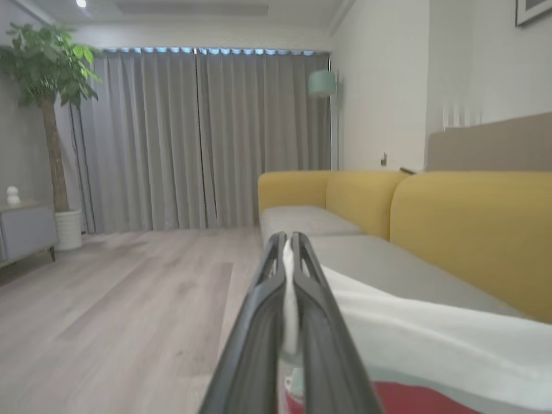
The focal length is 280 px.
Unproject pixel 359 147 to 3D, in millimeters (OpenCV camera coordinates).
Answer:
(777, -553, 2603)

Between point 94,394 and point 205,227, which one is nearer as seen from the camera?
point 94,394

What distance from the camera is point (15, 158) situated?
235.6 centimetres

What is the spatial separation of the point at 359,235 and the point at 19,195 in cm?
275.6

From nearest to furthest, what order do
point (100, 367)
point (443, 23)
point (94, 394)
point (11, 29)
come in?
point (94, 394), point (100, 367), point (443, 23), point (11, 29)

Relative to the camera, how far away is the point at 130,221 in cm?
336.3

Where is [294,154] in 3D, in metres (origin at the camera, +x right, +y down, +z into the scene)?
(0.232, -0.647, 3.484)

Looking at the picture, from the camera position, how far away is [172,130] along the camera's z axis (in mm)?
3308

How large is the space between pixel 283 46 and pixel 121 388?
3.491m

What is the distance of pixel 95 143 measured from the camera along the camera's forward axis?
3240 mm

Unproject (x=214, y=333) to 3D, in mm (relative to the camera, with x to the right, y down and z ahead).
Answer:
(-268, 553, 1211)

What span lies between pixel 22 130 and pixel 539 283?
3497mm

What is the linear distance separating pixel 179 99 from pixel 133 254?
184.1 cm

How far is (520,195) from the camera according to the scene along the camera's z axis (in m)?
0.735

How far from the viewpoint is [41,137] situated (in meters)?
2.679

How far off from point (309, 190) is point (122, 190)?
2193 mm

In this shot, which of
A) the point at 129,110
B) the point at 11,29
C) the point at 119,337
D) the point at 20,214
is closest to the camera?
the point at 119,337

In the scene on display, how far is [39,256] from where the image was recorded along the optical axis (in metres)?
2.411

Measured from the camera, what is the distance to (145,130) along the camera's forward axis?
3279 mm

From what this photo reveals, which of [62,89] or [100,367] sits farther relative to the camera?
[62,89]

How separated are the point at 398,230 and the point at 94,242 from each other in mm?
2928

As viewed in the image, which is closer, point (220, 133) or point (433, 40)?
point (433, 40)

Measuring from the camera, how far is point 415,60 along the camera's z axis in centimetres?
169.2
